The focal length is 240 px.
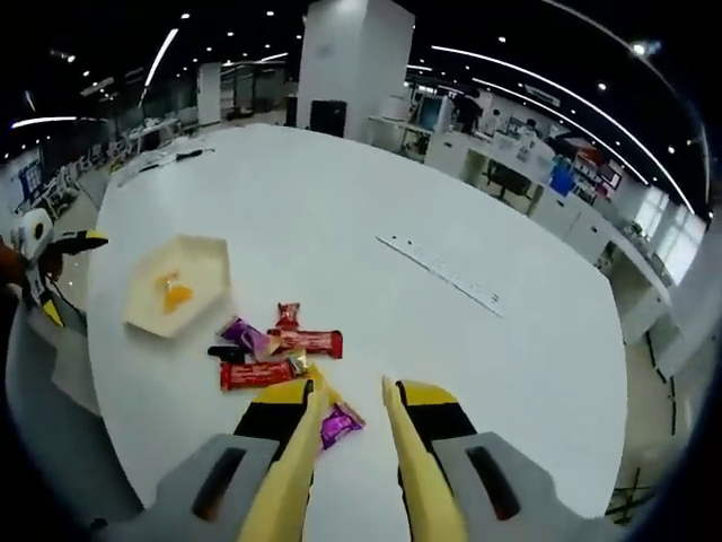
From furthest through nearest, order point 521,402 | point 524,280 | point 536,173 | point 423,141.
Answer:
point 423,141 → point 536,173 → point 524,280 → point 521,402

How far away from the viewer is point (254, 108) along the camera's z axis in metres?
4.501

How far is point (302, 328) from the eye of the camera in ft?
0.995

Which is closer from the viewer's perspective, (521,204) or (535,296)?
(535,296)

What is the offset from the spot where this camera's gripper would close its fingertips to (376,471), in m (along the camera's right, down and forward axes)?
(0.009, 0.143, 0.055)

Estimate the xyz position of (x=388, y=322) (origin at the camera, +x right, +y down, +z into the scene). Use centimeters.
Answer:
(4.5, 6.3, 32.6)

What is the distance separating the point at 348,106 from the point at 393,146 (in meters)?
0.894

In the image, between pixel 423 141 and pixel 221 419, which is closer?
pixel 221 419

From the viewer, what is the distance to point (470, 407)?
0.241 meters

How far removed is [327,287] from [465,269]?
270 millimetres

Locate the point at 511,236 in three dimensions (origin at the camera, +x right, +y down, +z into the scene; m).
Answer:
(0.448, -0.116, 0.576)

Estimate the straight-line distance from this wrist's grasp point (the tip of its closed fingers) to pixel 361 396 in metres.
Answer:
0.142

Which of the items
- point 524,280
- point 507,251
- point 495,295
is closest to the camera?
point 495,295

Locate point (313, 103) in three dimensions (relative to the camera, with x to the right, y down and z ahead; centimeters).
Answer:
(-49.4, -198.6, 217.4)

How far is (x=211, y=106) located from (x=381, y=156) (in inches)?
237.89

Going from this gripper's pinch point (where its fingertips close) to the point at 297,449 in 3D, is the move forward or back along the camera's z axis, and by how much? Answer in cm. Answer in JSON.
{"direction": "back", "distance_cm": 7.2}

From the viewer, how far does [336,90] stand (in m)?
2.216

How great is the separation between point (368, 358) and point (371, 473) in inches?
5.59

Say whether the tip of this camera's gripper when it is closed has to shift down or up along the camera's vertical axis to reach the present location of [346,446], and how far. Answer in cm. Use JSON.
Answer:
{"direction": "down", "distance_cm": 12.0}

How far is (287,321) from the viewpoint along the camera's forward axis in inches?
11.53

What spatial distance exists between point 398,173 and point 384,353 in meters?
0.689

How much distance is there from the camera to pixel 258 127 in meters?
1.342

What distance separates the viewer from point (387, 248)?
44.7 centimetres

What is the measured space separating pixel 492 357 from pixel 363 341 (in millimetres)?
194

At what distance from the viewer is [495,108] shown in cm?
438.5

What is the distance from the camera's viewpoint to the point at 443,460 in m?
0.050
